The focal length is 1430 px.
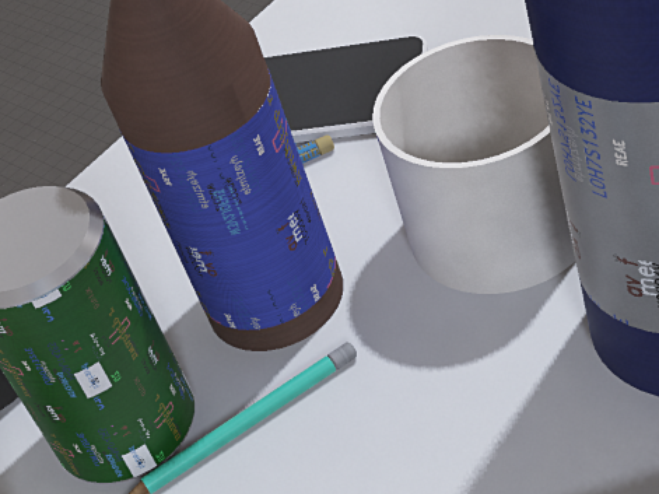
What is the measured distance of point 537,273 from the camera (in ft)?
2.070

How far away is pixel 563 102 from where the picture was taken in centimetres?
49.1

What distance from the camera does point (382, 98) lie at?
0.632 meters

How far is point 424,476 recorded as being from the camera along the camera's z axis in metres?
0.577

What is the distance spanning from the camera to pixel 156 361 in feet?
1.939

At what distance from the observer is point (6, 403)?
66.0 centimetres

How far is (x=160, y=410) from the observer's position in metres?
0.599

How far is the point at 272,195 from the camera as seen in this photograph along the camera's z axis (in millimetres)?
595

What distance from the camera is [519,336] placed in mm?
616
